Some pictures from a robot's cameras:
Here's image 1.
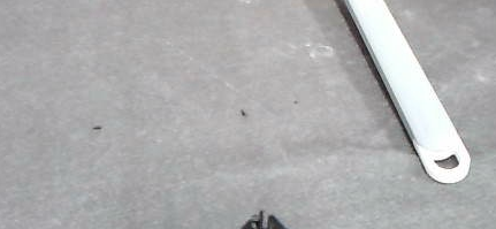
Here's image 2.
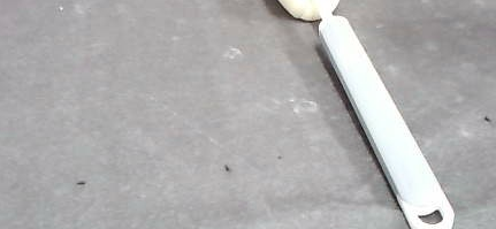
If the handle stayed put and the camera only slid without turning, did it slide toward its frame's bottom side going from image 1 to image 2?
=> No
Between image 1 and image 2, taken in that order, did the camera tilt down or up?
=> Up
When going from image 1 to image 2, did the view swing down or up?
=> Up
